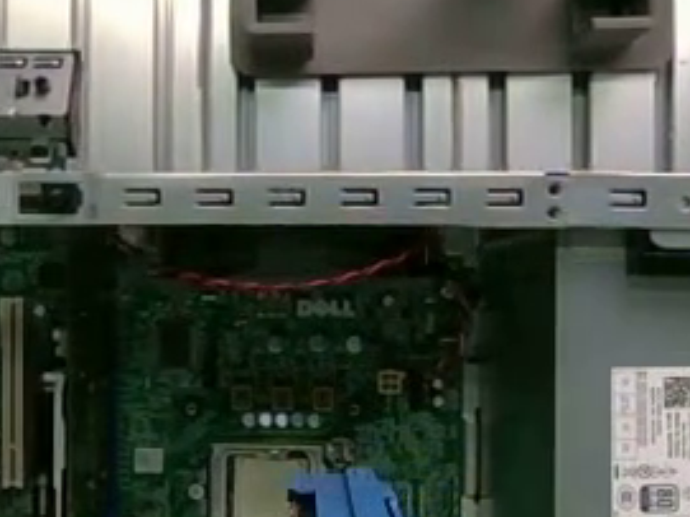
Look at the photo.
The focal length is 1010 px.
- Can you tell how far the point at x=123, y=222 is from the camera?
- roughly 30.3cm
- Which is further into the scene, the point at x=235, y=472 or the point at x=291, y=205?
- the point at x=235, y=472
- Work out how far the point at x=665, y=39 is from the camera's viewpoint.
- roughly 48.5cm
